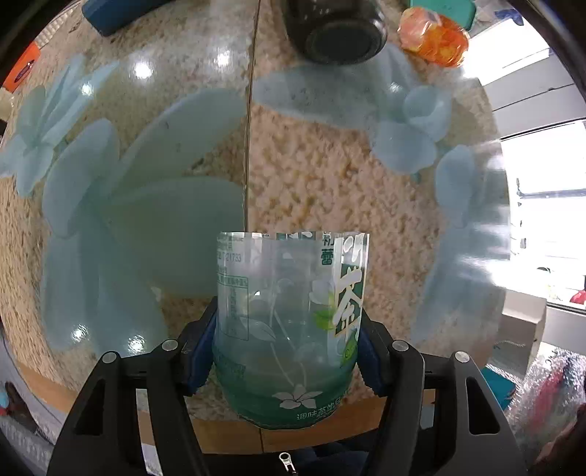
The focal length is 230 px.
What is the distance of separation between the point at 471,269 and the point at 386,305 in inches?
4.51

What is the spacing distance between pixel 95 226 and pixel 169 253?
0.197 ft

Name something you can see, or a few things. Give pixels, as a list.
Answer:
- clear cut-bottle cup [289,322]

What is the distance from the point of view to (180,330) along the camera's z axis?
12.1 cm

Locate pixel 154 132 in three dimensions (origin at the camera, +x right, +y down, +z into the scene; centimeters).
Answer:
(-8.4, -7.0, 11.1)

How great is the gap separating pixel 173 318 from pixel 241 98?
0.473 ft

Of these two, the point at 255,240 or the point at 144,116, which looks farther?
the point at 144,116

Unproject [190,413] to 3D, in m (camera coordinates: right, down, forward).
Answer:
(-0.075, 0.131, 0.124)

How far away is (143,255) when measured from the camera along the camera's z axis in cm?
11.5

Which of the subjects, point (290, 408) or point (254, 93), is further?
point (254, 93)

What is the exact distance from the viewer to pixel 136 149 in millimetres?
109

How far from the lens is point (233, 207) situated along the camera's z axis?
0.124 meters

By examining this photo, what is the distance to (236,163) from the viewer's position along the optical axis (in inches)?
4.82

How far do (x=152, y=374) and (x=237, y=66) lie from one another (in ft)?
0.581

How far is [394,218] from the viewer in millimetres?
144

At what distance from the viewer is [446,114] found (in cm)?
15.4

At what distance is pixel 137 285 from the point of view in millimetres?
114
